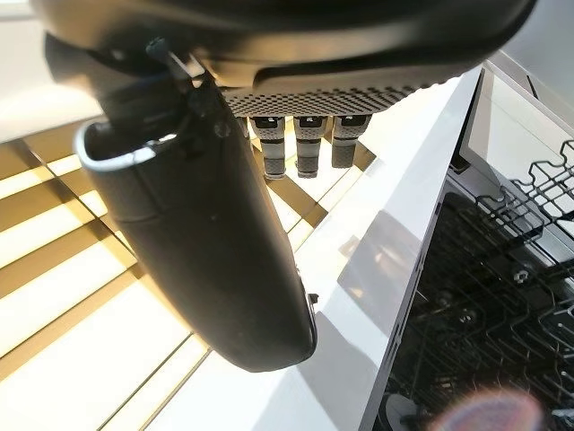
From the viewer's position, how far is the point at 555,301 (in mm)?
445

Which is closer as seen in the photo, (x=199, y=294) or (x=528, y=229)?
(x=199, y=294)

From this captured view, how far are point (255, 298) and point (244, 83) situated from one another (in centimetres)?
5.1

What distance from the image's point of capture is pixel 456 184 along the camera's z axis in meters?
0.484

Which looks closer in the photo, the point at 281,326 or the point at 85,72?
the point at 85,72

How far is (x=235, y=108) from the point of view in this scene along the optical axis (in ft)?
0.271

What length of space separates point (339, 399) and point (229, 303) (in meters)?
0.121

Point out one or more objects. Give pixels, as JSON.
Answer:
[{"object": "basket", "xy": [502, 297]}]

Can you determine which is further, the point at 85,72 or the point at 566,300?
the point at 566,300

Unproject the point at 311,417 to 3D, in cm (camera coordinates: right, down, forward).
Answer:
(1.4, 9.9, 14.0)

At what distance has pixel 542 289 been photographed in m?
0.455

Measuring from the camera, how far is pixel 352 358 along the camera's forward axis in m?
0.163

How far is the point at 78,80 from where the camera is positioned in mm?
48

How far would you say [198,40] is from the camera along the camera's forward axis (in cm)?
4.6

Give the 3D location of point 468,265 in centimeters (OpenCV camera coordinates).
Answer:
(34.2, 7.3, 50.4)

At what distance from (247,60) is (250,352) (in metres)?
0.071

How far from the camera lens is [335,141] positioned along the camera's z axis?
0.157 m
